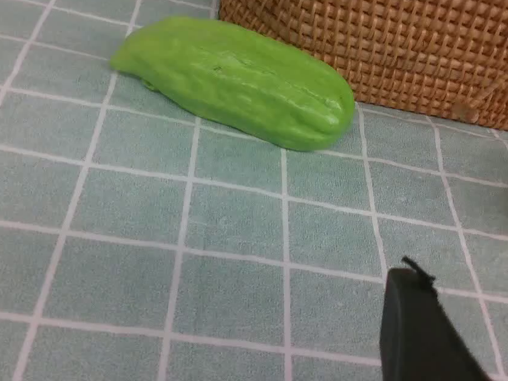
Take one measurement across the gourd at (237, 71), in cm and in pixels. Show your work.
Physical size ≈ 5.3 cm
Edge pixels: (219, 123), (253, 31)
Apparent size = √((253 − 219)² + (123 − 31)²) = 98 px
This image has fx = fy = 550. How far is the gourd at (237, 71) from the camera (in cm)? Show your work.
Depth = focal length × physical size ÷ apparent size = 550 × 5.3 ÷ 98 = 29.7 cm
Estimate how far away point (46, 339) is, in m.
0.202
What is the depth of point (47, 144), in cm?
26.8
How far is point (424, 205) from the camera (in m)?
0.314
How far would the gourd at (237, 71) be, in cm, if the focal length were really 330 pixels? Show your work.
Depth = focal length × physical size ÷ apparent size = 330 × 5.3 ÷ 98 = 17.8 cm
